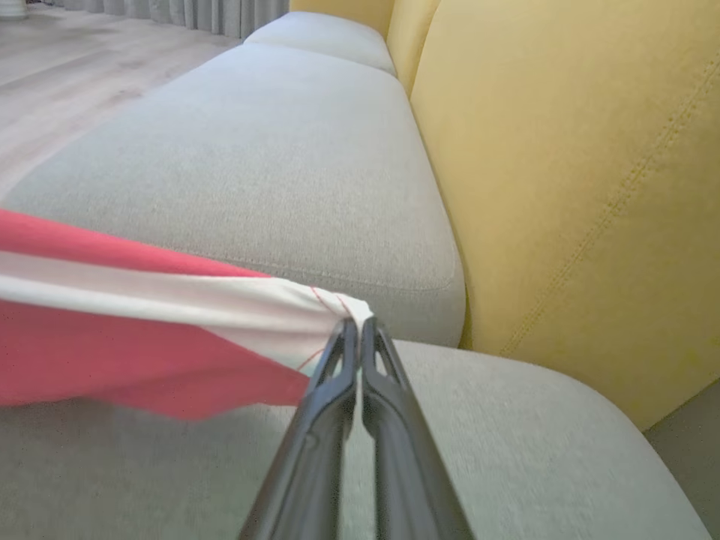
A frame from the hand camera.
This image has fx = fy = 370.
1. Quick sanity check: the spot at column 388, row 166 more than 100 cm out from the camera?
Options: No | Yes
No
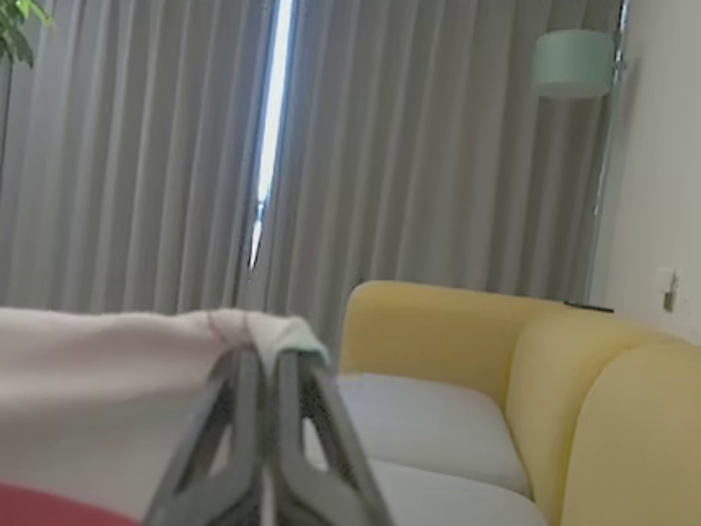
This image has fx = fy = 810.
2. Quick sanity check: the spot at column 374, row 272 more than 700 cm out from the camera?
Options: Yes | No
No
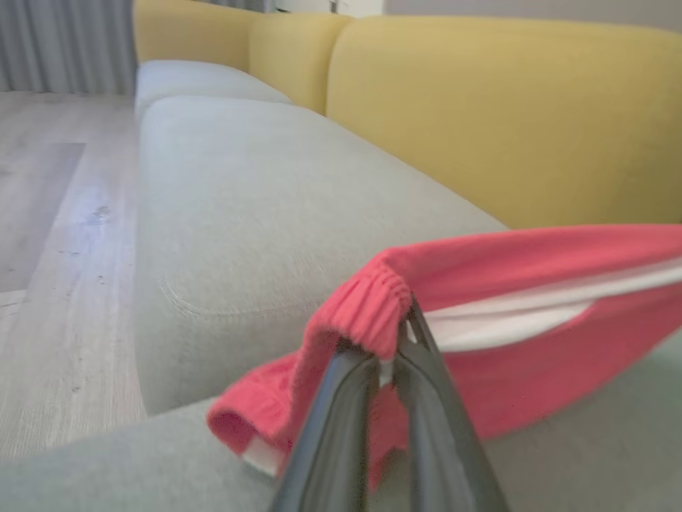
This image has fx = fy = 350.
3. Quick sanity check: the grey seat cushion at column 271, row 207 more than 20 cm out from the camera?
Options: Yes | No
Yes
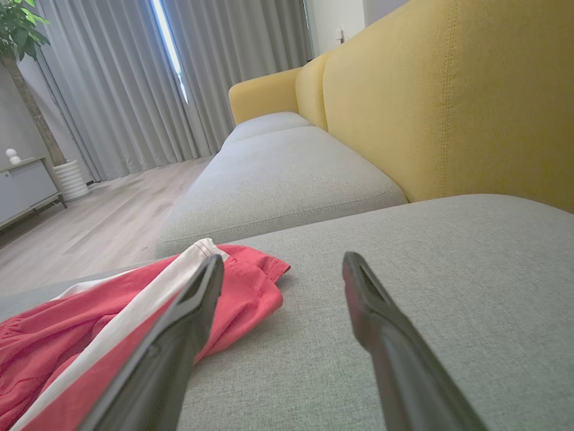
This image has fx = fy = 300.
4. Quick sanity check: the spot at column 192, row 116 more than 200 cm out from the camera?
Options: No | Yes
Yes
